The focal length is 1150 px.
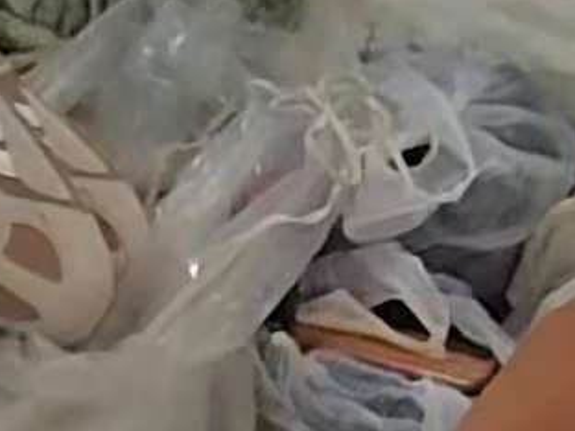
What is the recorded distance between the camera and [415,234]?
92.6 cm

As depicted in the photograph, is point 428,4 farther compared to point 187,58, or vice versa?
point 428,4

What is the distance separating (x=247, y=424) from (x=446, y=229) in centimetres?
24.5

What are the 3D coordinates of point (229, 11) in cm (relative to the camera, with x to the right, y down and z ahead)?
(-5.5, -19.2, 108.9)

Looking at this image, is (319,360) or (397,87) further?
(397,87)

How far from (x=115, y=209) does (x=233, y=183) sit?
10.6 centimetres

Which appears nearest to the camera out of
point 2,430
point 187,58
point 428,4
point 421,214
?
point 2,430

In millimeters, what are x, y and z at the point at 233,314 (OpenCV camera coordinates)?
(-37, 67, 786)

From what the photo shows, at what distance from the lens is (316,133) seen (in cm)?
86.9

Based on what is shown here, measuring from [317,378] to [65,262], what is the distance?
0.201 metres

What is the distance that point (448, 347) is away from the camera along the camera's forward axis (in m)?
0.881

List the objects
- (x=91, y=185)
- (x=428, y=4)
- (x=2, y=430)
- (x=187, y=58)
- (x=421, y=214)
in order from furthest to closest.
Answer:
1. (x=428, y=4)
2. (x=187, y=58)
3. (x=421, y=214)
4. (x=91, y=185)
5. (x=2, y=430)

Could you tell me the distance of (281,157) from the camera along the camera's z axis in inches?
37.52

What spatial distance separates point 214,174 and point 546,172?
0.904 ft

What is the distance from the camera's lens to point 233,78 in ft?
3.412

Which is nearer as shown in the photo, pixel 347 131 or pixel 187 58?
pixel 347 131

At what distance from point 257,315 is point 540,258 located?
0.276 metres

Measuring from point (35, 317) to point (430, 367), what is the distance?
0.294 metres

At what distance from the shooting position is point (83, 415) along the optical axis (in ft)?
2.438

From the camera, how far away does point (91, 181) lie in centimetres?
83.4

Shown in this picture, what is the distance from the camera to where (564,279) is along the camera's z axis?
0.977 meters

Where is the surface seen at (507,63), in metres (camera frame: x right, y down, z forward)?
(0.218, -0.151, 1.165)

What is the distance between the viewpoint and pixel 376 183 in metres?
0.891
